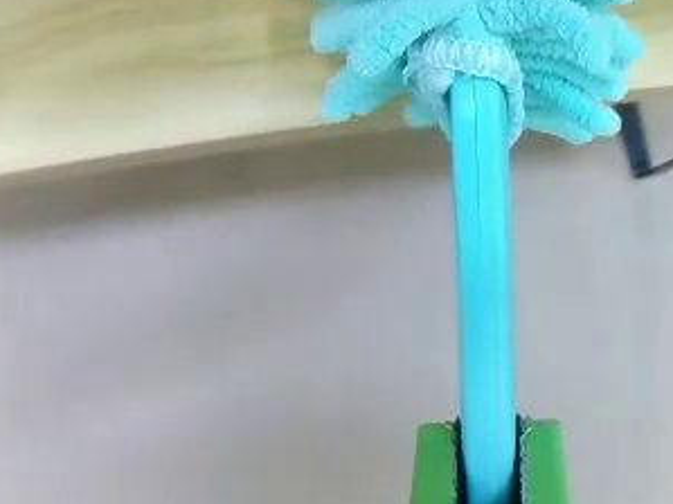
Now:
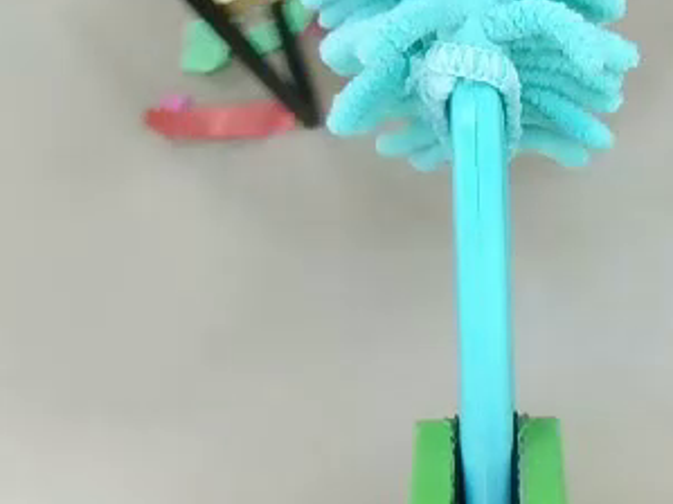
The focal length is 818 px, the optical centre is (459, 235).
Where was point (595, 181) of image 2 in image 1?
[118, 458]
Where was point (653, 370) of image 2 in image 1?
out of view
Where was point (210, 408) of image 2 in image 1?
out of view
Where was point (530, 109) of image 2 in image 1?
moved
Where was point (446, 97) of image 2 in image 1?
moved
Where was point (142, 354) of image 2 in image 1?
out of view
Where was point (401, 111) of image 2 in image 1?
moved
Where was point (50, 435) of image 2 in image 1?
out of view
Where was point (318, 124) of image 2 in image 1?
out of view
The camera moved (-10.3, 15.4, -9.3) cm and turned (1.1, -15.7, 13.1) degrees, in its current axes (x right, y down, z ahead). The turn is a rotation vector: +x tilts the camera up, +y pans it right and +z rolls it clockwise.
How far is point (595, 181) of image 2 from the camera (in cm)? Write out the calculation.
Same point in image 1: (118, 458)
Lens distortion: too large to triangulate
Estimated depth ≈ 44.2 cm
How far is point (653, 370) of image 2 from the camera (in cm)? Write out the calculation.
Same point in image 1: out of view, so can't triangulate
Estimated depth ≈ 42.3 cm
